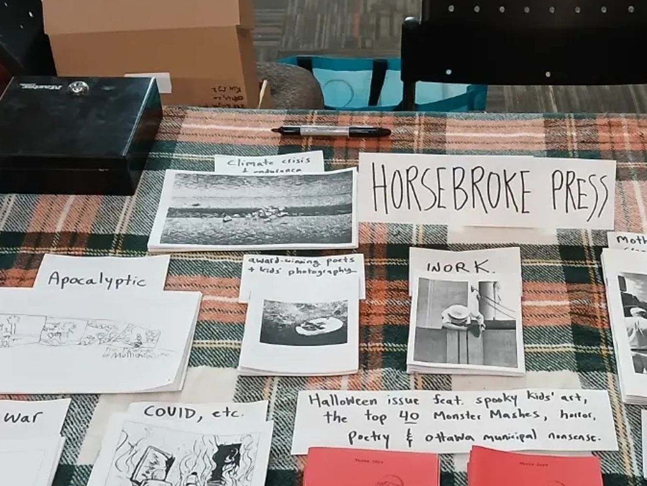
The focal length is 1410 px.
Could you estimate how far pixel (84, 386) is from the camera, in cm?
145.8 cm
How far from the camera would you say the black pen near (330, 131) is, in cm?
176.2 cm
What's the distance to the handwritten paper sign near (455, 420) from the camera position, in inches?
56.6 in
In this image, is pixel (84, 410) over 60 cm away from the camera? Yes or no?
yes
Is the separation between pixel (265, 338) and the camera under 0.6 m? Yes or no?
no
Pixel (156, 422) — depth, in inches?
56.3 in
